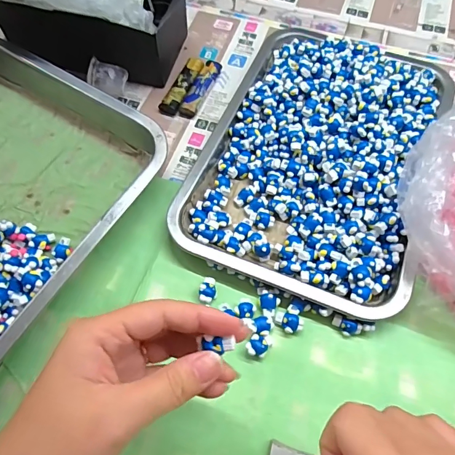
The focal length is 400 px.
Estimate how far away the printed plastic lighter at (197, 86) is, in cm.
44.3
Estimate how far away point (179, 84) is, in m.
0.440
